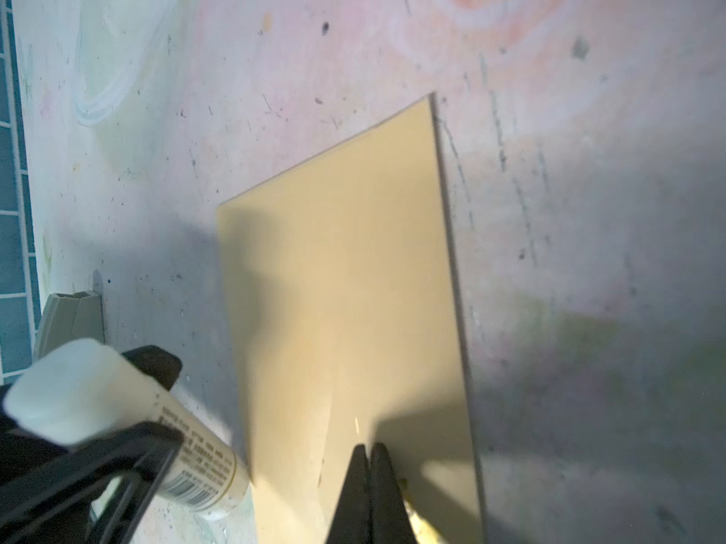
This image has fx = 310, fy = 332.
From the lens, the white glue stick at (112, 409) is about eight centimetres away.
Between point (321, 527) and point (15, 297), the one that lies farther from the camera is point (15, 297).
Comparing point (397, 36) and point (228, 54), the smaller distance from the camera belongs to point (397, 36).
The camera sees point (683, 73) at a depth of five centimetres.
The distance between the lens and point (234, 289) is fourteen centimetres.
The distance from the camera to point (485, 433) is eight centimetres.
